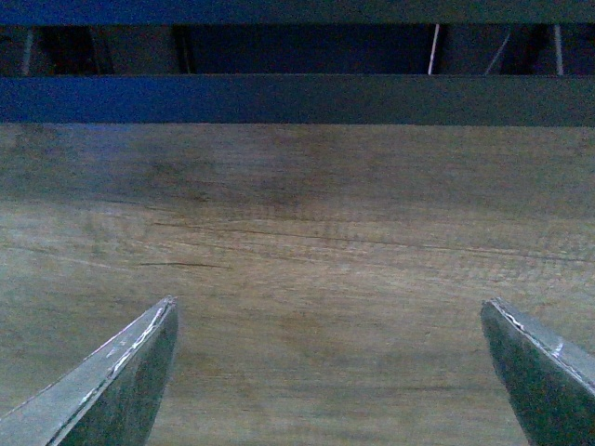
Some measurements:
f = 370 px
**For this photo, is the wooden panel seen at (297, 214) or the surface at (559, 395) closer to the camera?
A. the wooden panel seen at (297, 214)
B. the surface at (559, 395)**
B. the surface at (559, 395)

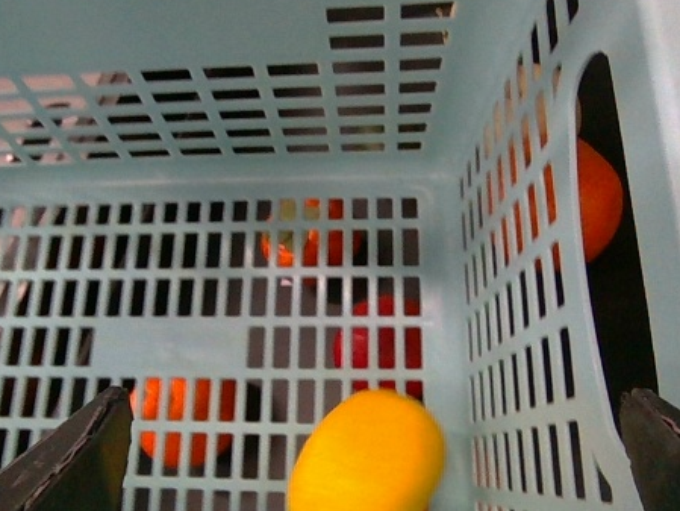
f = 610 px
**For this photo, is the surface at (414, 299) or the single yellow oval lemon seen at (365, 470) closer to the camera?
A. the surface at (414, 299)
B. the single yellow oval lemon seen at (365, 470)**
B. the single yellow oval lemon seen at (365, 470)

